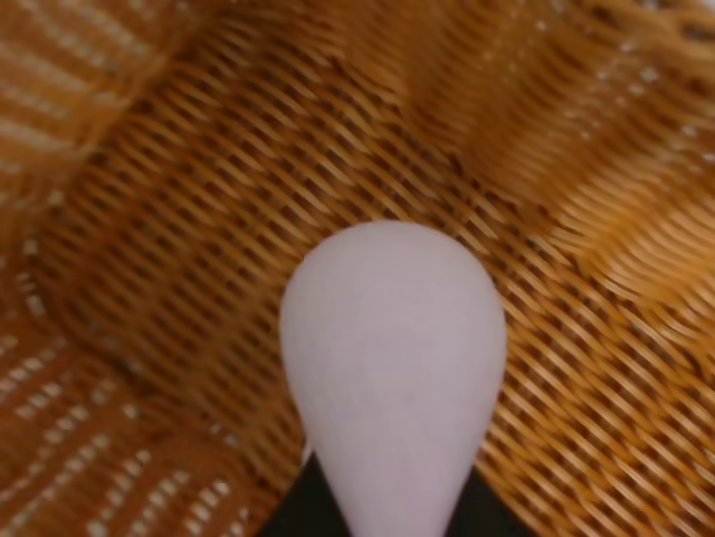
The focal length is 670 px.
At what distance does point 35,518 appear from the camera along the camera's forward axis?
8.1cm

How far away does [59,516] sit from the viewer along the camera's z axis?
0.086m

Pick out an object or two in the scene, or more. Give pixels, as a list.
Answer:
- woven basket floor (169, 168)
- peach (391, 356)
